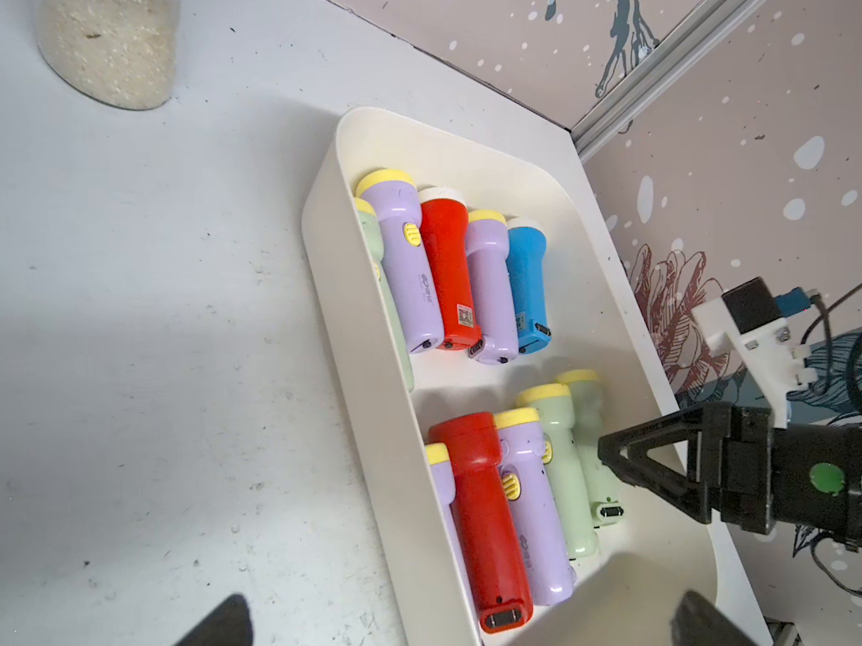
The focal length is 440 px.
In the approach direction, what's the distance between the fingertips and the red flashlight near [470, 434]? Something like 0.165 m.
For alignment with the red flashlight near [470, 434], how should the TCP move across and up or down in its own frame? The gripper should go 0.006 m to the right and 0.074 m down.
